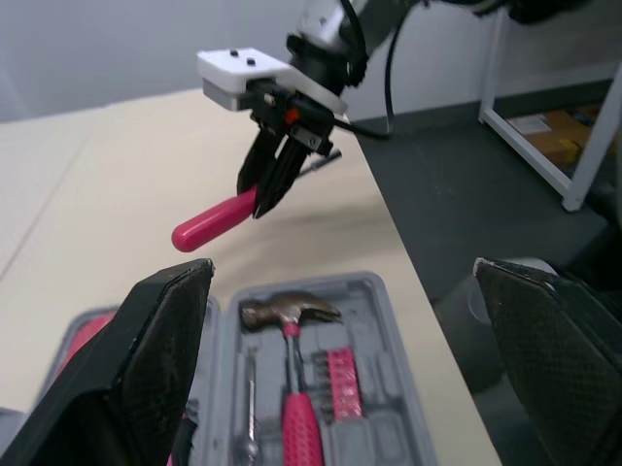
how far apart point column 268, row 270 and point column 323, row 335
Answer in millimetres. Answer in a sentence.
The straight-line distance between point column 268, row 270 and point column 323, row 335 is 95 millimetres.
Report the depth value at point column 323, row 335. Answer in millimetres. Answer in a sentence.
Looking through the camera, point column 323, row 335 is about 262 millimetres away.
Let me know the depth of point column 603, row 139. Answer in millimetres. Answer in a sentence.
In this image, the depth of point column 603, row 139 is roughly 1068 millimetres.
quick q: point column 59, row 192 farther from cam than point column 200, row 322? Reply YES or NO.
YES
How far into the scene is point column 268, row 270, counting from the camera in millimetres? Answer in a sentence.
From the lens, point column 268, row 270 is about 336 millimetres away.
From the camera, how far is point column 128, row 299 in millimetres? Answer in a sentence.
The camera sees point column 128, row 299 at a depth of 72 millimetres.
